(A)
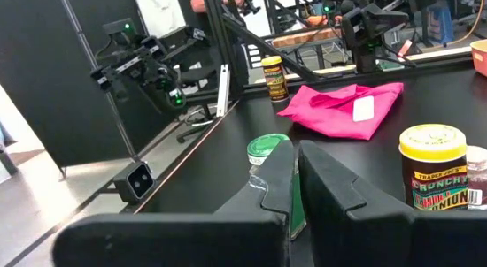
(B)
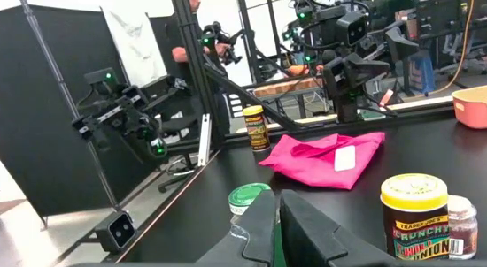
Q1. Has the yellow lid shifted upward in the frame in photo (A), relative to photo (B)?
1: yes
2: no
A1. 1

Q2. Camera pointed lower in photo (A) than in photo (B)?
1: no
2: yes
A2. 2

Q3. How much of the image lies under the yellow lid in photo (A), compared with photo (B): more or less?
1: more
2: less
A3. 1

